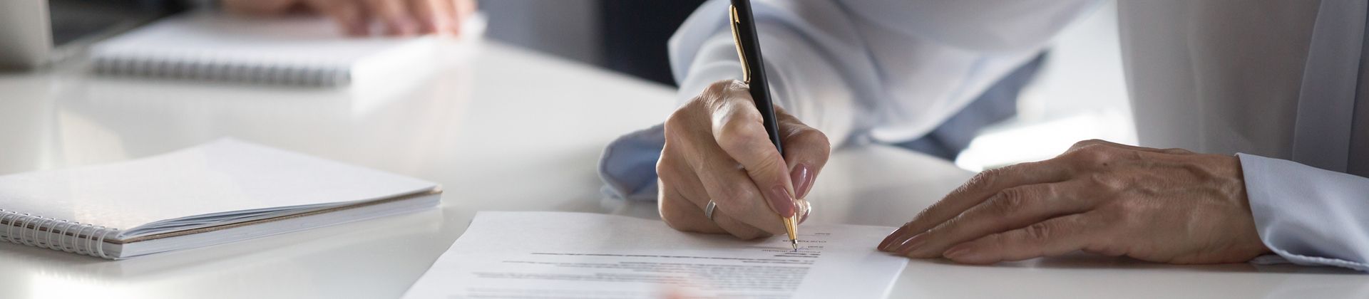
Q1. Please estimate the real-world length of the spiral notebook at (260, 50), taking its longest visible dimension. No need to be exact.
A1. 22cm

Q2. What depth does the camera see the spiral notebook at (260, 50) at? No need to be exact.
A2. 115cm

